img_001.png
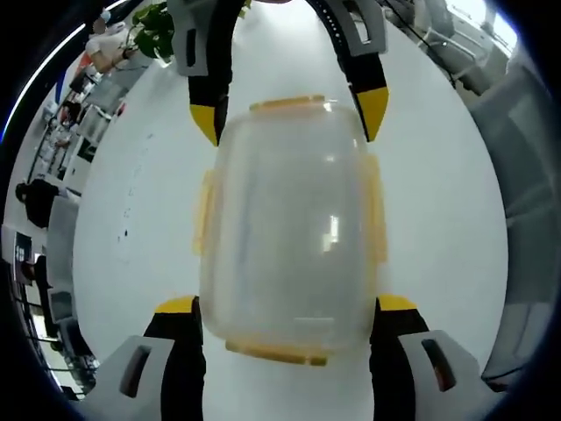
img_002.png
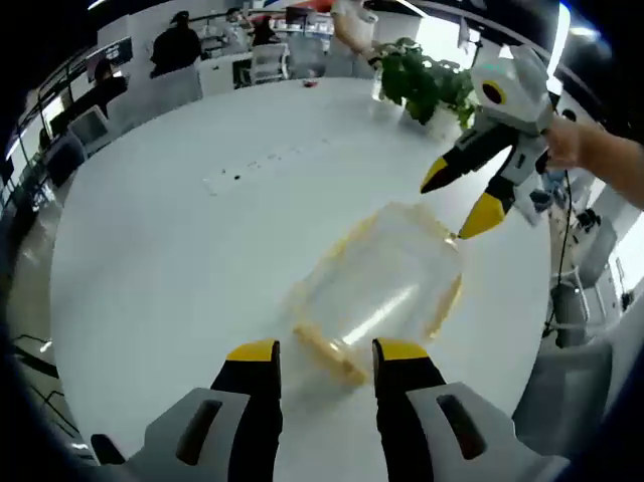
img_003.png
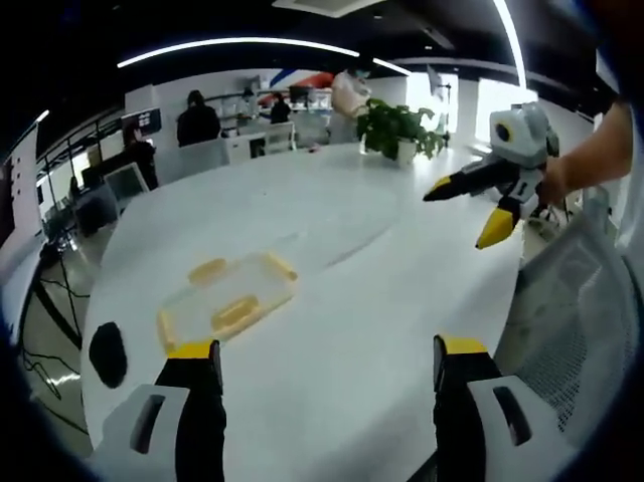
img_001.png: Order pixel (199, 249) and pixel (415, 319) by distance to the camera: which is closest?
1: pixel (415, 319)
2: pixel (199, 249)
1

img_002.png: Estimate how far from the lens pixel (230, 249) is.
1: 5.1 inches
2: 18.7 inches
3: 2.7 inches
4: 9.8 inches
4

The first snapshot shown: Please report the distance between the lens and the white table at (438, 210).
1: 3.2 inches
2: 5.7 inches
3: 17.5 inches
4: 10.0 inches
2

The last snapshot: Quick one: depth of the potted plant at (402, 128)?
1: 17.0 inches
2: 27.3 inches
2

